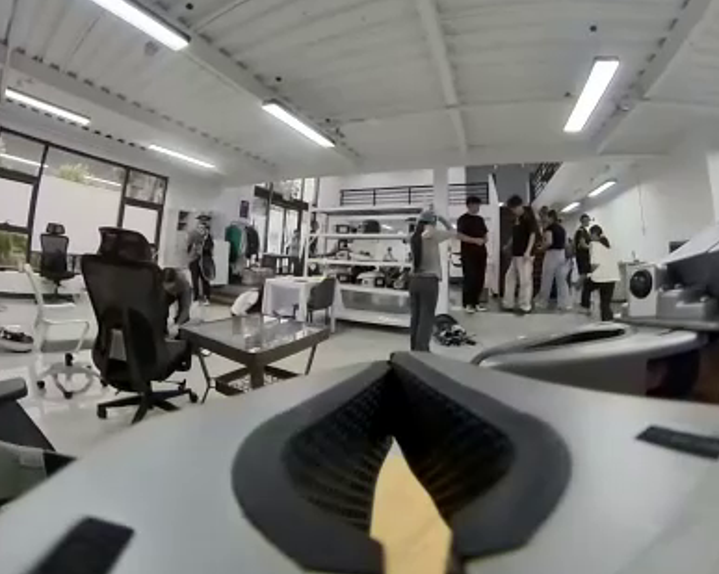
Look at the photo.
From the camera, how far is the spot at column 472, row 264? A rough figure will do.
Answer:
~12 feet
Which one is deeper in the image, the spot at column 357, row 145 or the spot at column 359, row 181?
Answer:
the spot at column 359, row 181
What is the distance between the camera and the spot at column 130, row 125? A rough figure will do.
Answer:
~9 feet
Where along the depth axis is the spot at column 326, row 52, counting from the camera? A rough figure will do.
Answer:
~6 feet
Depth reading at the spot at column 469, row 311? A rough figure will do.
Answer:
~14 feet
